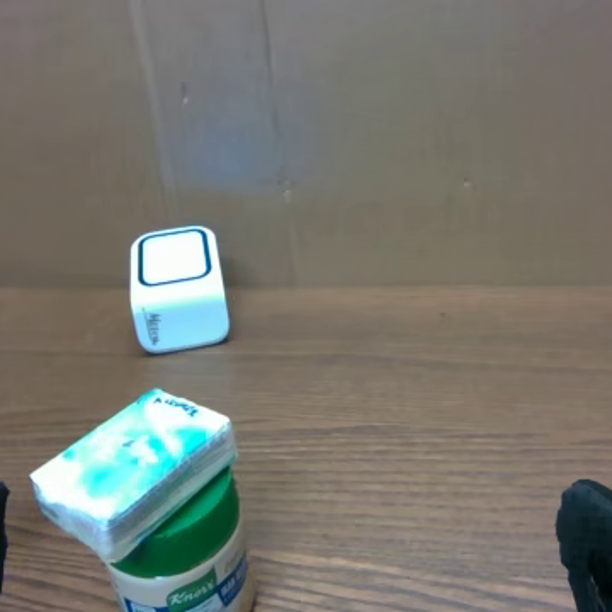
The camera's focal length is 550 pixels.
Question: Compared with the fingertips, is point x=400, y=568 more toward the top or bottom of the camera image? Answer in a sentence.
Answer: Point x=400, y=568 is closer to the bottom edge than the fingertips.

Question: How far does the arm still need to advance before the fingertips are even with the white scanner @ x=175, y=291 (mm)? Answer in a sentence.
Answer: Projected onto the approach axis, the distance from the fingertips to the white scanner @ x=175, y=291 comes to 409mm.

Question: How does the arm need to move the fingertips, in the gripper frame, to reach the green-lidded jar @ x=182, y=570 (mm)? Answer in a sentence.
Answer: To touch the green-lidded jar @ x=182, y=570, the robot must shift its gripper 48mm to the left, 128mm down and 93mm forward.

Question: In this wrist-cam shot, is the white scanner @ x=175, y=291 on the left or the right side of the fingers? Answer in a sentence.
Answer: Relative to my fingers, the white scanner @ x=175, y=291 is on my left.

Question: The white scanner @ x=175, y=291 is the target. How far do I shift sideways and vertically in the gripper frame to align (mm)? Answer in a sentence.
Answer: Aligning the claw with the white scanner @ x=175, y=291 in gripper coordinates takes 117mm to the left and 136mm down.

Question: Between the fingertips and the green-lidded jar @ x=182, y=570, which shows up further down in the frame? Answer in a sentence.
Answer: In the frame, the green-lidded jar @ x=182, y=570 appears further down.

